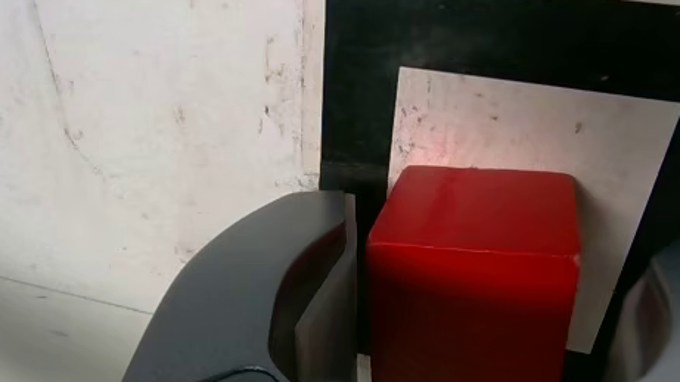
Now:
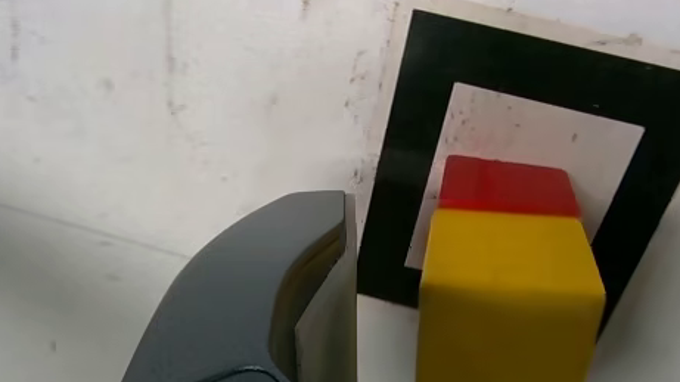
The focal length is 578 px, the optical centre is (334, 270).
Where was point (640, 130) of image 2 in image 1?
[678, 108]
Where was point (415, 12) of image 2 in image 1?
out of view
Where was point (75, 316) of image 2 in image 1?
[31, 373]
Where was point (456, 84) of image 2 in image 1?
[402, 70]
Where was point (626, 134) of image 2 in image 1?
[656, 116]
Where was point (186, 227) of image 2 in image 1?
[118, 274]
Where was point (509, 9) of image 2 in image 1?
out of view
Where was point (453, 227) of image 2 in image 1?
moved
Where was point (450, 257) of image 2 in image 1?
moved
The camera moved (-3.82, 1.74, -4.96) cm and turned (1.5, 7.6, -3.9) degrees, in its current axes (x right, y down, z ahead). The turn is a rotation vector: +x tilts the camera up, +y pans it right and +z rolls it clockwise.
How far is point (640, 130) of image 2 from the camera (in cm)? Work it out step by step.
Match in image 1: (678, 108)
Lens distortion: small
With the camera's turn undone = (678, 108) rotated by (-1.5, -7.6, 3.9) degrees = (588, 154)
Disparity in x = 588 - 640 = -52 px
Pixels from centre = 588 - 334 = 254 px
Depth = (focal length * move right - pixels from centre * move ahead) / disparity = (578 * (-3.82) - 254 * (-4.96)) / (-52) = (-2207.96 - (-1259.84)) / (-52) = -948.12 / (-52) = 18.2 cm
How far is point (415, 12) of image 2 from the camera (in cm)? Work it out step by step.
Match in image 1: out of view, so can't triangulate
Estimated depth ~ 17.7 cm
